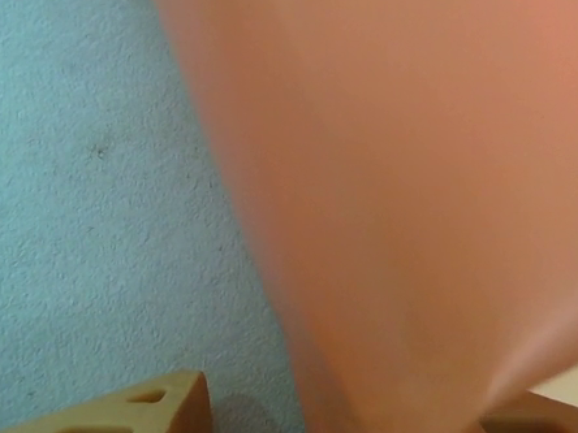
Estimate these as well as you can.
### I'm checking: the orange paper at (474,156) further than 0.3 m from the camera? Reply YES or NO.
NO.

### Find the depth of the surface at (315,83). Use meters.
0.111

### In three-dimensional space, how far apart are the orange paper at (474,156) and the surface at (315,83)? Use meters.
0.039

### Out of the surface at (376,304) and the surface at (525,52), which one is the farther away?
surface at (525,52)

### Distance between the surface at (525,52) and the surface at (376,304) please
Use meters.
0.074

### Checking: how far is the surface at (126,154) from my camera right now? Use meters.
0.108

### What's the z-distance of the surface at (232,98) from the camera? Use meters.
0.109

